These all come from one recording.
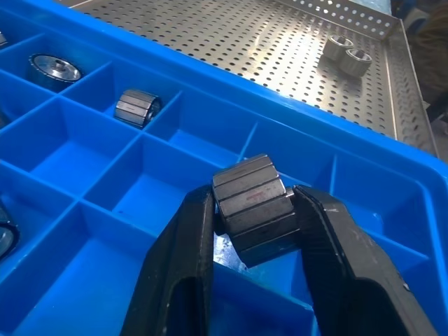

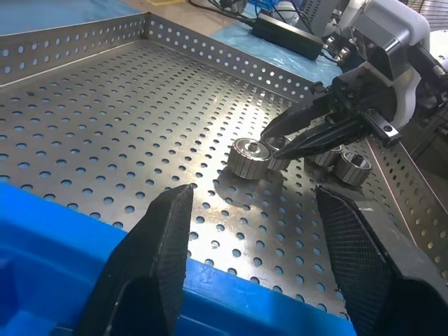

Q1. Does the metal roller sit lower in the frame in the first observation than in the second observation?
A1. no

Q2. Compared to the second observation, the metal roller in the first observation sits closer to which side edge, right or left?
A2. right

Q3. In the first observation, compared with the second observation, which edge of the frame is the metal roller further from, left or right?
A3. left

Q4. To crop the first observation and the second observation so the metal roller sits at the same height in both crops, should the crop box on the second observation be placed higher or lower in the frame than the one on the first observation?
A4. lower

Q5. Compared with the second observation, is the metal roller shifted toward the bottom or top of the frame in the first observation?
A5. top

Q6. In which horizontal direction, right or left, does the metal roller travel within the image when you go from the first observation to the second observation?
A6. left

